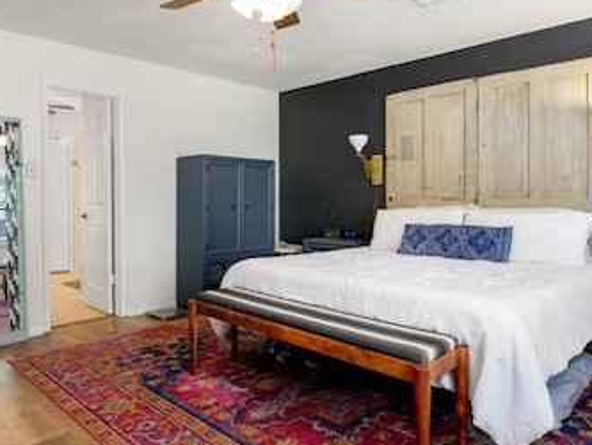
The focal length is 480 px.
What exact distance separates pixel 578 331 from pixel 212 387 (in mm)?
2061

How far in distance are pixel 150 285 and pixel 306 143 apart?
246 cm

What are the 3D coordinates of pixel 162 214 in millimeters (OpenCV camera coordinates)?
(-1399, -92, 4964)

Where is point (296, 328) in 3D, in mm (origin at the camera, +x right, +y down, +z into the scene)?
(-8, 538, 2521)

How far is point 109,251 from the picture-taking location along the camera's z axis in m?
4.70

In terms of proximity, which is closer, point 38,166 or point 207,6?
point 207,6

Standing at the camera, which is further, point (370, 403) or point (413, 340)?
point (370, 403)

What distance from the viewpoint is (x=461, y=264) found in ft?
11.0

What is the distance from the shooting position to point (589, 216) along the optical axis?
346 centimetres

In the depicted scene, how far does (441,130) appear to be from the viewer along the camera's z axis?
4562 millimetres

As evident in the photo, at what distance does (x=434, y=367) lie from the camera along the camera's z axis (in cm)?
204

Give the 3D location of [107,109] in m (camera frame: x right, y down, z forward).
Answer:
(-1.86, -1.11, 4.60)

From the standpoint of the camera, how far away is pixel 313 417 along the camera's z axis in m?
2.61

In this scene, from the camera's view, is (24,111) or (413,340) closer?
(413,340)

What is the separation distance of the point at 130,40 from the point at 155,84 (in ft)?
2.59

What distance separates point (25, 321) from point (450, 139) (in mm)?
4016

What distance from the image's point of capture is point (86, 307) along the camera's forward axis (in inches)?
197

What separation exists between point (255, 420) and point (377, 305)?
874 millimetres

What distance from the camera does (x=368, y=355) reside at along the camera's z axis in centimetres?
220

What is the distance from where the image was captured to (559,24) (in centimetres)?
384

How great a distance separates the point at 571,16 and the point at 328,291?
2866mm

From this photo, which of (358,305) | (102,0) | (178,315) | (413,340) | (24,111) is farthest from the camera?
(178,315)

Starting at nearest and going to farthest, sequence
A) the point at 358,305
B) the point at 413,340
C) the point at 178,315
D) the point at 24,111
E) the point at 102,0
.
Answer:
the point at 413,340 → the point at 358,305 → the point at 102,0 → the point at 24,111 → the point at 178,315
